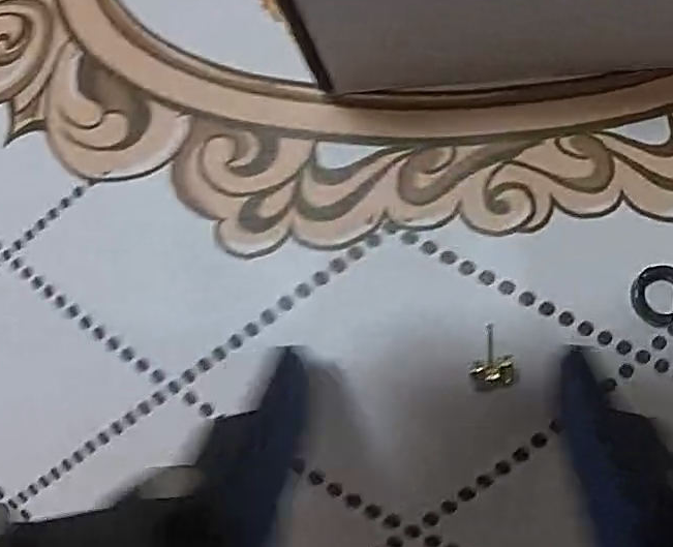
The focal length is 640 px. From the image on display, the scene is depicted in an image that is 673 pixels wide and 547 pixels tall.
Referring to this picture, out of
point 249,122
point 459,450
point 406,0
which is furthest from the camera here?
point 249,122

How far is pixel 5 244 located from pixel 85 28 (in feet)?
0.22

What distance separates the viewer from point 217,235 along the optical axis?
14.9 cm

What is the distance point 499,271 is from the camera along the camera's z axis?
0.445 feet

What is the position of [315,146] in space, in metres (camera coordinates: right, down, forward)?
(-0.005, -0.030, 0.148)

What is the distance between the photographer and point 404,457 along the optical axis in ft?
0.44

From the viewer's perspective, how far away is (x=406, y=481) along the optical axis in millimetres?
133

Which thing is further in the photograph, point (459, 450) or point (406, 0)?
point (459, 450)

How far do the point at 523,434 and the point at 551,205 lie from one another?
5.1 centimetres

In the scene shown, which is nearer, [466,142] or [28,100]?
[466,142]

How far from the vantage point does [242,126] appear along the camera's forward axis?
0.15 meters

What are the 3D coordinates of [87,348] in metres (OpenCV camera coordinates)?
(-0.063, 0.020, 0.152)

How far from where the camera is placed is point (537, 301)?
13.3cm

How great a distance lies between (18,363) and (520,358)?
12.8 cm

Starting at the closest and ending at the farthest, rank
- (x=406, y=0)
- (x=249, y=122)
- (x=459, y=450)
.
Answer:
(x=406, y=0), (x=459, y=450), (x=249, y=122)

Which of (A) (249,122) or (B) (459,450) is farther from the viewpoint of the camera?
(A) (249,122)

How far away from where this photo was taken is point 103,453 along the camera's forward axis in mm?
147

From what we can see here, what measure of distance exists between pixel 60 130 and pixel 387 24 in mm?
100

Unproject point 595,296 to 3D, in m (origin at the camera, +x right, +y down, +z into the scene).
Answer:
(0.056, 0.006, 0.131)

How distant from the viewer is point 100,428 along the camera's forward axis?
148 millimetres

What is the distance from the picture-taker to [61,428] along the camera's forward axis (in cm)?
15.0

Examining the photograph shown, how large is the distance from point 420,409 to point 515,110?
2.83 inches

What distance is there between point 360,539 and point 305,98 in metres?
0.10
